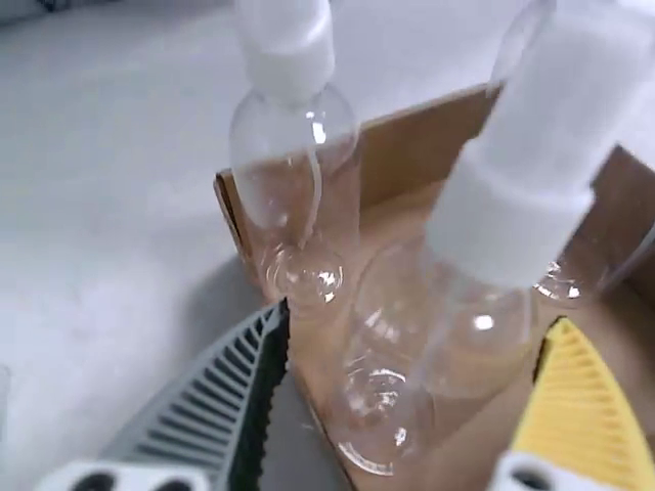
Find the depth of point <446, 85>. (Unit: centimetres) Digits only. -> 28.9
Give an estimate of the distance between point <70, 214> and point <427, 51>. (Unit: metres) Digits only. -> 0.235
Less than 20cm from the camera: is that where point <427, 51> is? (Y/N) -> N.
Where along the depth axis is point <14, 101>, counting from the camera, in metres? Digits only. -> 0.268
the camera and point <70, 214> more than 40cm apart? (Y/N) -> N.
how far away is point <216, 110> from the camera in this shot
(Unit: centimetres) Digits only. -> 26.8
